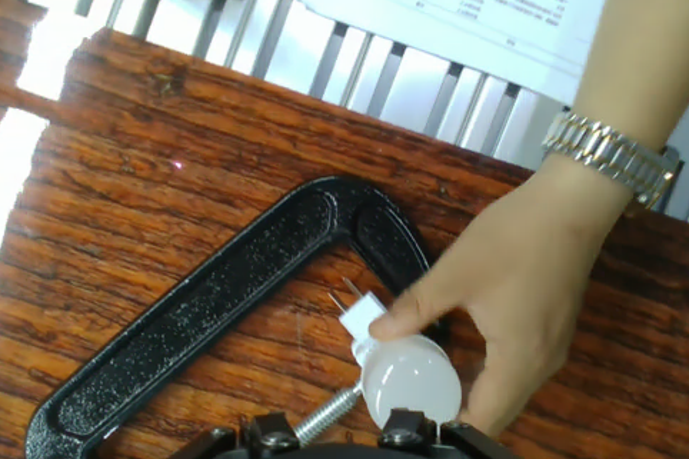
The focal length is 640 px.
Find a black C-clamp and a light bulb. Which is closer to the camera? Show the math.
Black C-clamp: at (336, 210), depth ≈ 40.8 cm
Light bulb: at (409, 378), depth ≈ 32.4 cm
Depths: 32.4 < 40.8
Closer to the camera: light bulb
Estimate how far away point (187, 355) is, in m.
0.411
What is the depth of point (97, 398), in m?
0.413
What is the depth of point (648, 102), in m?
0.304
